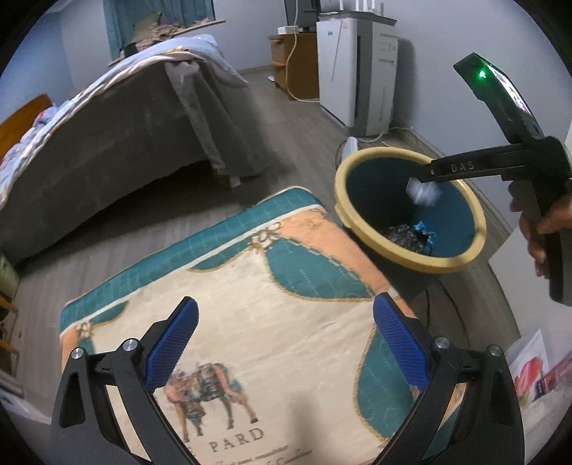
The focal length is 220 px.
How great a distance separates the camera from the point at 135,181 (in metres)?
0.575

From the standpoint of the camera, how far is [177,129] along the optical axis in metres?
0.500

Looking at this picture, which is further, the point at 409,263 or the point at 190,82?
the point at 190,82

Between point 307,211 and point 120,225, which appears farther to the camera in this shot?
point 120,225

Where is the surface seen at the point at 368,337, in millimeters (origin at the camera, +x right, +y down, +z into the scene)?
(83, 102, 196)

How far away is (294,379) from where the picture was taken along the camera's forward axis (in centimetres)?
18.3

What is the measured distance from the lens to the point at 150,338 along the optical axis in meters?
0.070

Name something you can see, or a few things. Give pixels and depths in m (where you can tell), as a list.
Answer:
- horse-print blanket (271, 322): 0.222 m
- bin (361, 229): 0.248 m
- white appliance (357, 68): 0.647 m
- grey cover (107, 136)
- packet (423, 191)

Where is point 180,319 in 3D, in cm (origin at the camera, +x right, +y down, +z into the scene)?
(-4.9, 3.8, 8.7)

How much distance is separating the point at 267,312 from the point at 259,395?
9.3 centimetres

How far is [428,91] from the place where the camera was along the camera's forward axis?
600 millimetres

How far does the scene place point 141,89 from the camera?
400 mm

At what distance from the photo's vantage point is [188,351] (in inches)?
8.15

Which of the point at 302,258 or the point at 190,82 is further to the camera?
the point at 190,82

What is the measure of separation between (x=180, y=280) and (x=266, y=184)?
0.532 m

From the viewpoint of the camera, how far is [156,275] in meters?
0.260

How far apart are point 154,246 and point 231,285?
49.4 centimetres

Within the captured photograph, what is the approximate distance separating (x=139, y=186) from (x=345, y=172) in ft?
2.097
